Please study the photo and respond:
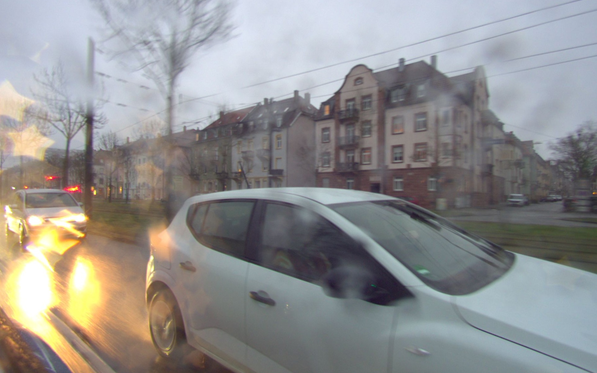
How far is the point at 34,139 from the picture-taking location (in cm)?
2825

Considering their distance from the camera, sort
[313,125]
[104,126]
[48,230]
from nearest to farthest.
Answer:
[48,230] → [104,126] → [313,125]

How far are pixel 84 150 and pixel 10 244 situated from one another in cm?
660

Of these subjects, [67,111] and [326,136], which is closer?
[67,111]

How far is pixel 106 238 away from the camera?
35.4 ft

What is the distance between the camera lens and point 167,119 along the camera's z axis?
10.6m

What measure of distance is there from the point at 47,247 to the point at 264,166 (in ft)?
148

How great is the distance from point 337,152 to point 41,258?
3756 cm

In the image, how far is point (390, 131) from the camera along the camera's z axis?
39.8 m

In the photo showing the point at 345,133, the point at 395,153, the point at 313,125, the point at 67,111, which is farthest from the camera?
the point at 313,125

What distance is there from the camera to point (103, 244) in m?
9.47

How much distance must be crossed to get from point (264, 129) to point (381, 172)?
76.7 feet

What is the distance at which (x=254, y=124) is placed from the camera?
187 ft

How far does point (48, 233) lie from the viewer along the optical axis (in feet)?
33.1

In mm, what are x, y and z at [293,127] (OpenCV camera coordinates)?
(-720, -9086, 51749)

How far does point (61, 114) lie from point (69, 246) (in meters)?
12.4

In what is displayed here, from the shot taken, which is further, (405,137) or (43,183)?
(405,137)

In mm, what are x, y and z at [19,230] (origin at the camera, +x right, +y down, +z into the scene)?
(-8413, 1292, 9823)

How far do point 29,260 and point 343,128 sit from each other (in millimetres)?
38262

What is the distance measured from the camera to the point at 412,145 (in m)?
37.9

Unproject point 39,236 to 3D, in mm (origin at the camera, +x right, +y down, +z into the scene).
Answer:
(-7868, 1492, 9930)

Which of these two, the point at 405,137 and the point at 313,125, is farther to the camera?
the point at 313,125

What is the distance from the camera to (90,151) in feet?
50.2
